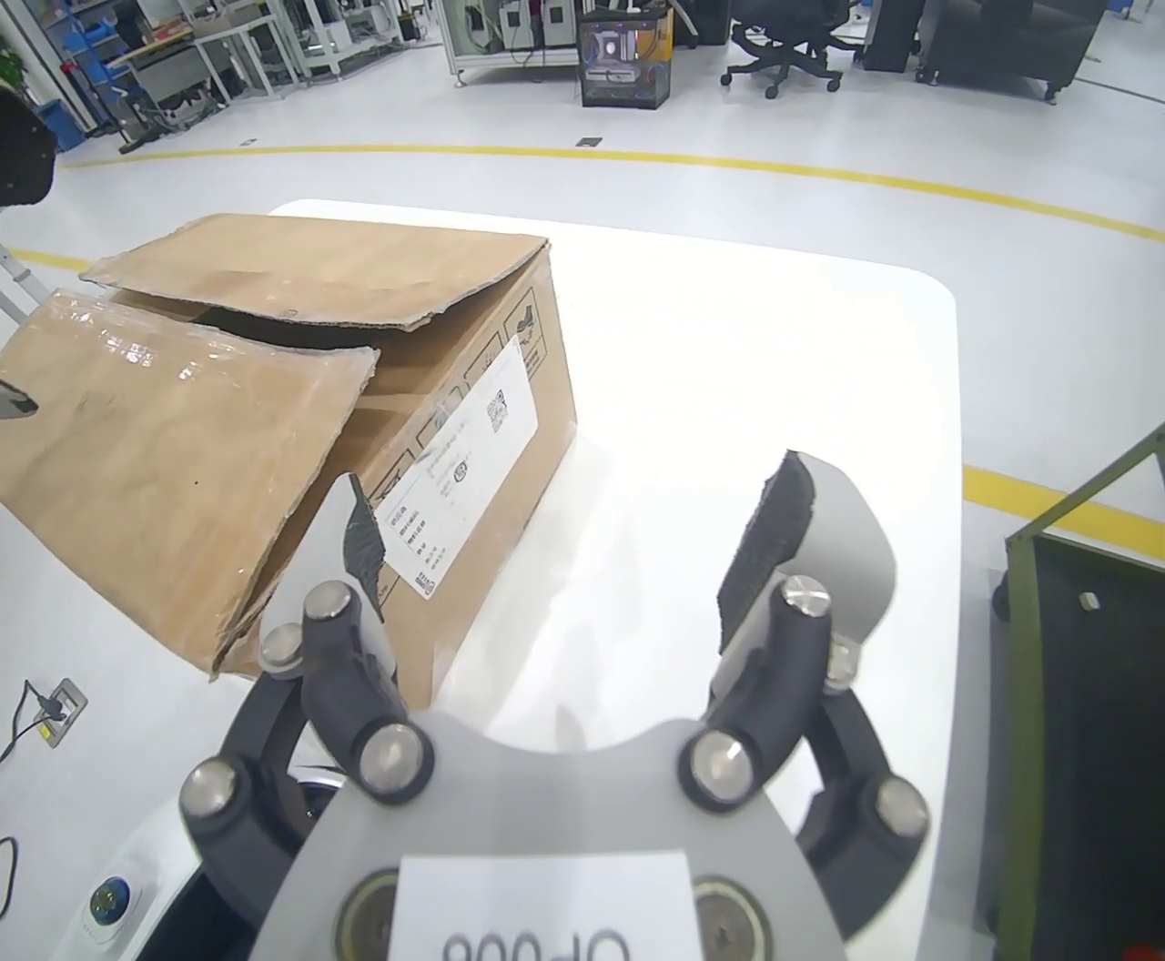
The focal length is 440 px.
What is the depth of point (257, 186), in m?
2.387
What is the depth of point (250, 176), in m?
2.506
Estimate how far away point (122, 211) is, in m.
2.550
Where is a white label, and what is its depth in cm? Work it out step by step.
Pixel: (426, 519)
Opposite edges: (393, 569), (523, 363)
Apparent size = √((523 − 393)² + (569 − 363)²) = 244 px
Physical size ≈ 13.2 cm
Depth = focal length × physical size ÷ apparent size = 440 × 13.2 ÷ 244 = 23.8 cm
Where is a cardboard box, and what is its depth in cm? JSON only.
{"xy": [257, 359], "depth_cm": 18.9}
